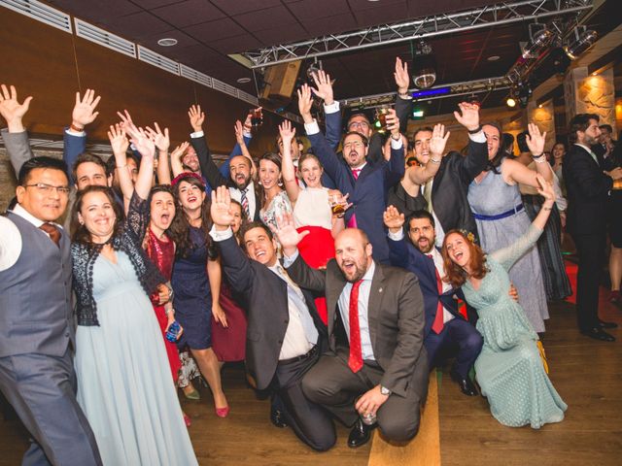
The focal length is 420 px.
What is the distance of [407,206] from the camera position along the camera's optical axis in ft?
10.4

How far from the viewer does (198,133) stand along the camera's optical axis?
12.3 ft

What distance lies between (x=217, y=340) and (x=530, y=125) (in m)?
2.60

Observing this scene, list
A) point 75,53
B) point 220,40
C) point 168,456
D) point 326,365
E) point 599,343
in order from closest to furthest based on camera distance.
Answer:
point 168,456
point 326,365
point 599,343
point 75,53
point 220,40

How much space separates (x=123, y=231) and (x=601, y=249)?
11.5 ft

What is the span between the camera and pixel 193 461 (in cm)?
208

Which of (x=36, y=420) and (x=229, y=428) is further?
(x=229, y=428)

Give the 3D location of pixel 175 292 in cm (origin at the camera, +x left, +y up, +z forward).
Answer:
(92, -40, 287)

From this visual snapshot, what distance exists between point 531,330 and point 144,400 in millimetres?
2187

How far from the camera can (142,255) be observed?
6.72 feet

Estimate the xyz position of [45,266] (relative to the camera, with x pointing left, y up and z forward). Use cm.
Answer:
(104, -13, 166)

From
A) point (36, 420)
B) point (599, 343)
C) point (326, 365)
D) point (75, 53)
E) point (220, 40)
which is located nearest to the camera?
point (36, 420)

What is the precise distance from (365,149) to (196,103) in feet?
13.4

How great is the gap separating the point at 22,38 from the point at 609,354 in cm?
533

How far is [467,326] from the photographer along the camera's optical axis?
273 cm

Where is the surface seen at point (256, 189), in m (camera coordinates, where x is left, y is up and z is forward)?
(0.47, 0.37, 3.66)

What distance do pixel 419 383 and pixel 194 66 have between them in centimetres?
565

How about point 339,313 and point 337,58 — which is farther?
point 337,58

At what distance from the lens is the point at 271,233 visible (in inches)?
109

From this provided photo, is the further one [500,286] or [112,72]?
[112,72]

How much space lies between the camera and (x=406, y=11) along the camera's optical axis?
201 inches

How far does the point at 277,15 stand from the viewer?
4793 millimetres

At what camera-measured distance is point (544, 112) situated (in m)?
10.5
